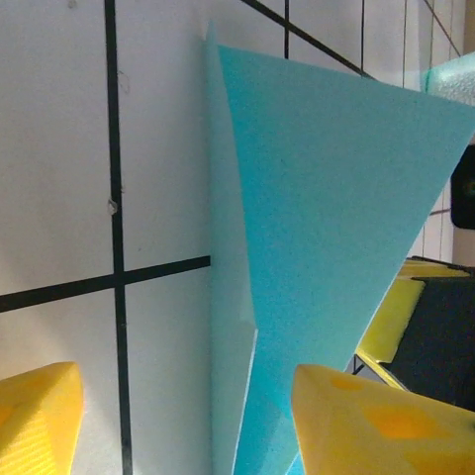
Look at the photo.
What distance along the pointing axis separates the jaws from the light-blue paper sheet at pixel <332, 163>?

The forward offset of the light-blue paper sheet at pixel <332, 163> from the gripper's fingertips along the tool axis is 7.0 cm.

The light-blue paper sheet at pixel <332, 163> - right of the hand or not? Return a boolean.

true

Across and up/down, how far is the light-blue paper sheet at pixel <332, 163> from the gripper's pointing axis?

To line the gripper up with the light-blue paper sheet at pixel <332, 163> in its own frame, it should move 5.3 cm to the right and 3.4 cm up.

